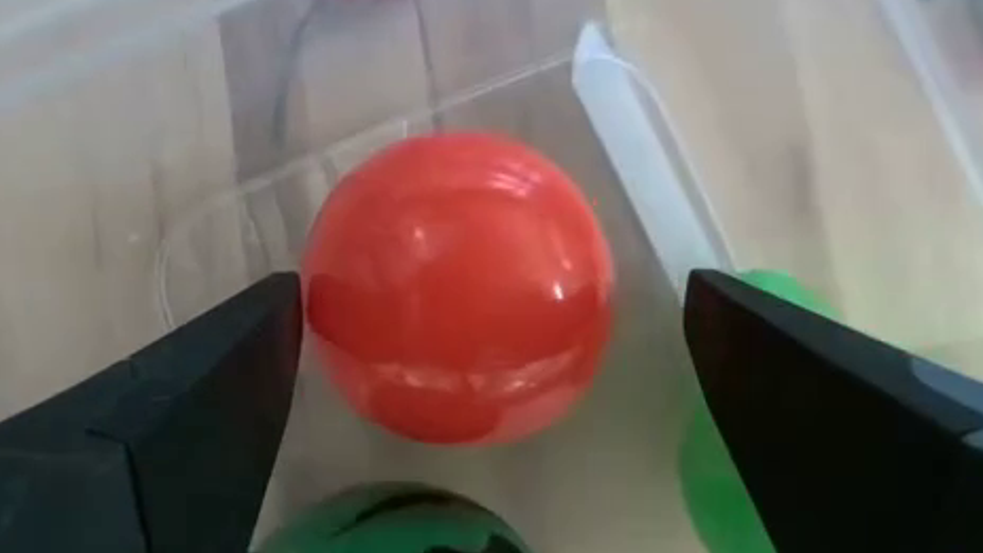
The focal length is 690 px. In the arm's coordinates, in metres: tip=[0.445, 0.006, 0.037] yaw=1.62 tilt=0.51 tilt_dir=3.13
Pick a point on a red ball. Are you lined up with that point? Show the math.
Red ball: at (458, 284)
Spot straight below the gripper: (498, 300)
Gap right in the picture ≈ -0.007 m
Gap up in the picture ≈ 0.002 m
Picture right, in the arm's axes = (cos(yaw), sin(yaw)) = (cos(1.62), sin(1.62)) = (-0.049, 0.999)
Picture up, in the arm's axes = (-sin(yaw), cos(yaw)) = (-0.999, -0.049)
Move = gap right × picture right + gap up × picture up = -0.007 × (-0.049, 0.999) + 0.002 × (-0.999, -0.049) = (-0.002, -0.007) m
Goal = tip + move = (0.445, 0.006) + (-0.002, -0.007) = (0.443, -0.001) m
Length of the move = √((-0.002)² + (-0.007)²) = 0.007 m
Lined up (within 0.02 m)? 0.007 < 0.02, so yes
